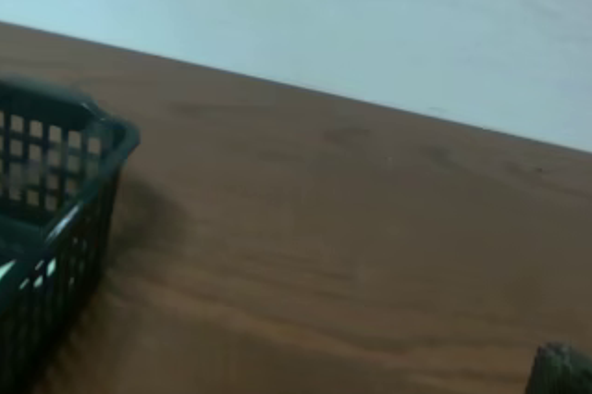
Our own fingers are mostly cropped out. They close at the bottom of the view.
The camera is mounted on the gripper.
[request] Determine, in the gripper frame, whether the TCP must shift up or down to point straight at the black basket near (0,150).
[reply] It's down in the gripper's frame.
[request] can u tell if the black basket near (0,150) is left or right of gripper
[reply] Left, I think.
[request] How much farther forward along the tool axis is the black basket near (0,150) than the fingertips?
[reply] That'd be 0.254 metres.
